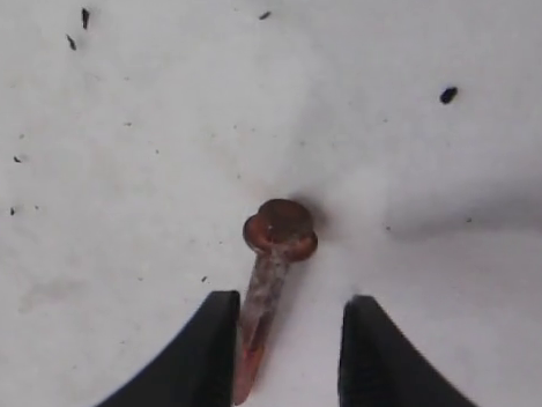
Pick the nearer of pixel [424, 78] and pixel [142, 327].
pixel [424, 78]
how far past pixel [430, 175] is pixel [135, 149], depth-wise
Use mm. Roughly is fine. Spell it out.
thirty-six millimetres
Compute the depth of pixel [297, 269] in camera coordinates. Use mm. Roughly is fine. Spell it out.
one hundred sixty-four millimetres
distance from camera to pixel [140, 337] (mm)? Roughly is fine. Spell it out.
one hundred ninety-nine millimetres
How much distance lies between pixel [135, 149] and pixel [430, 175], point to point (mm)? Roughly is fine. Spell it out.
eighty-eight millimetres
